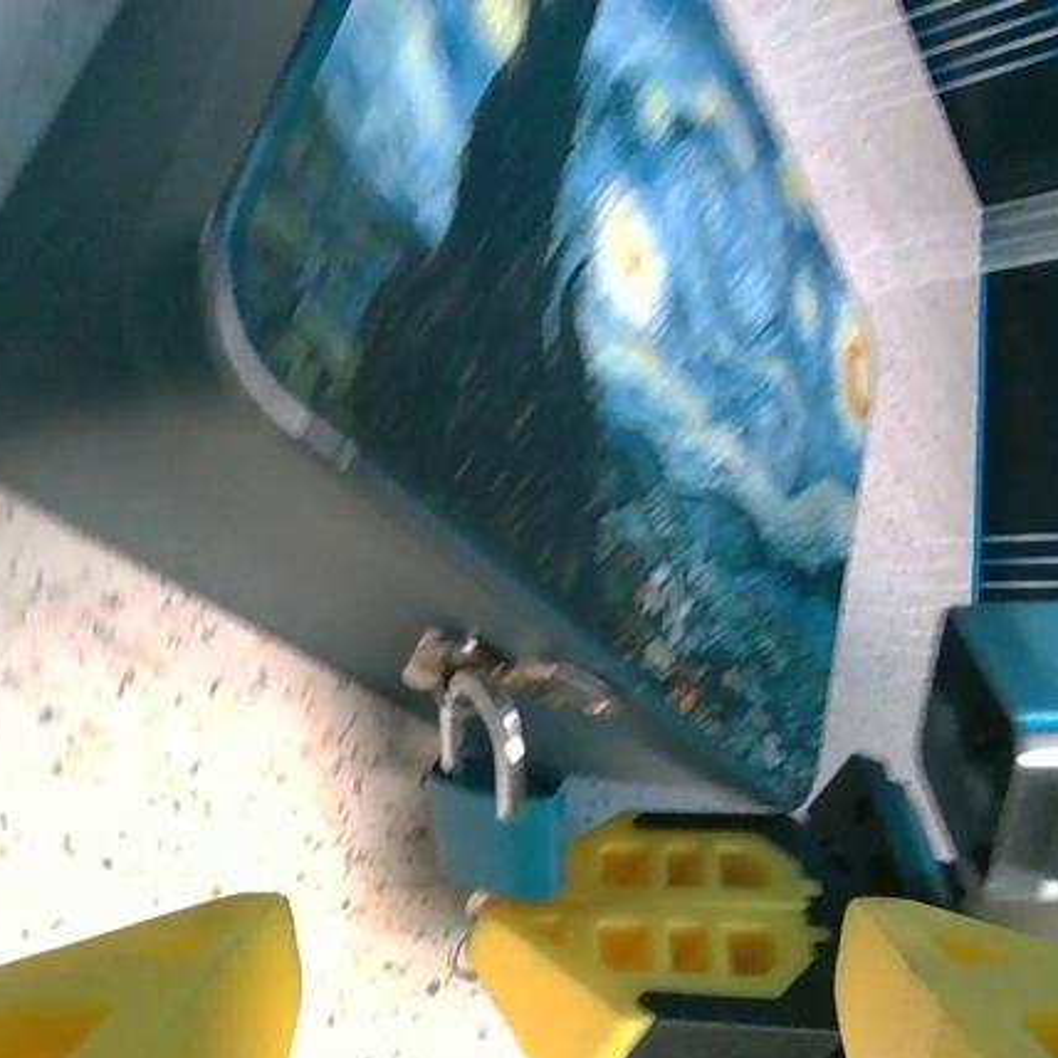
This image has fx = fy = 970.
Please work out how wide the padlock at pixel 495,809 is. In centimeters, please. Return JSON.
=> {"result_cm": 2.5}
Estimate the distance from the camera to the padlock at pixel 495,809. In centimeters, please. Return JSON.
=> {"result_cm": 16.9}
